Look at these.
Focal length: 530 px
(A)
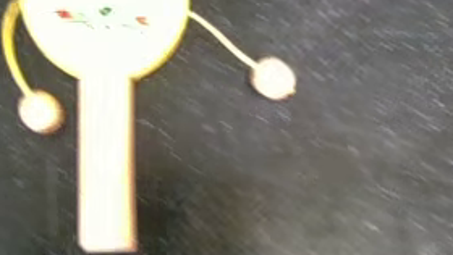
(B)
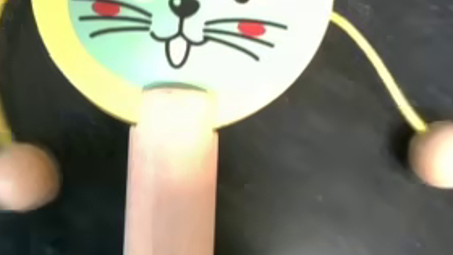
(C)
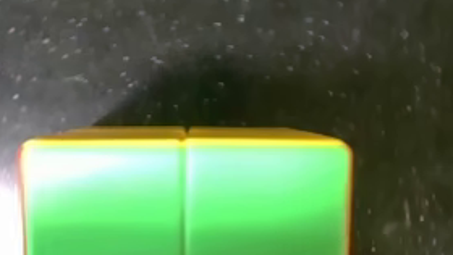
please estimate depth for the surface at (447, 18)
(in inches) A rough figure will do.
5
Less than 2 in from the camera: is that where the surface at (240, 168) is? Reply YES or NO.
NO
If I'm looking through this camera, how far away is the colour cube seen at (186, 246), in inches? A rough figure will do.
3
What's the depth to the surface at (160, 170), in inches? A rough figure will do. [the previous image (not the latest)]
3
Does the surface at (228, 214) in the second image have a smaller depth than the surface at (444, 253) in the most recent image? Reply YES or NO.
YES
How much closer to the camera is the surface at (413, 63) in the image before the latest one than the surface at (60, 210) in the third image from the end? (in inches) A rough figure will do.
2
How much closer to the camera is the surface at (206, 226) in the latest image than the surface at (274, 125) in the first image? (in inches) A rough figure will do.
4
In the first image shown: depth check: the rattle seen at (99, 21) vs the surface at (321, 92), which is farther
surface at (321, 92)
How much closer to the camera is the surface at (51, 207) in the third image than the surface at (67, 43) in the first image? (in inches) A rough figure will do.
3
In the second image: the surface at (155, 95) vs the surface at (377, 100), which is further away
surface at (377, 100)
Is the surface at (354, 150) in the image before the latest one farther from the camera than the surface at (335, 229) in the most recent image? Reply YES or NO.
YES
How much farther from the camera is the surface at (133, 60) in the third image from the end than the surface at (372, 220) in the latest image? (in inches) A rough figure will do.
1
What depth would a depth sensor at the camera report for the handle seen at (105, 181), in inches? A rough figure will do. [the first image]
6
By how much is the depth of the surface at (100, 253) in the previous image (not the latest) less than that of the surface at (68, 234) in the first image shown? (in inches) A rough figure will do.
3
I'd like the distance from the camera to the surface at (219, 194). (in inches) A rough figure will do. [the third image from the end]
7
